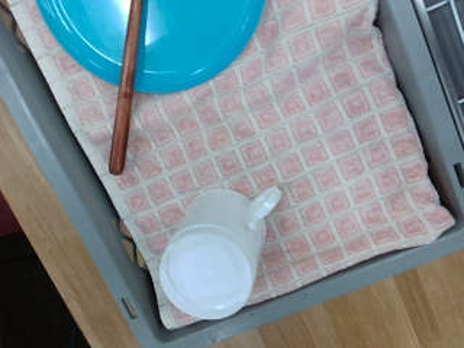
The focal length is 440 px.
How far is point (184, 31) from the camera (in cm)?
33.8
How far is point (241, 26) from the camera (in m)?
0.331
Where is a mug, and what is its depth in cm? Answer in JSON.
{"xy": [218, 254], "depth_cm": 30.1}
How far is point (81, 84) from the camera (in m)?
0.357
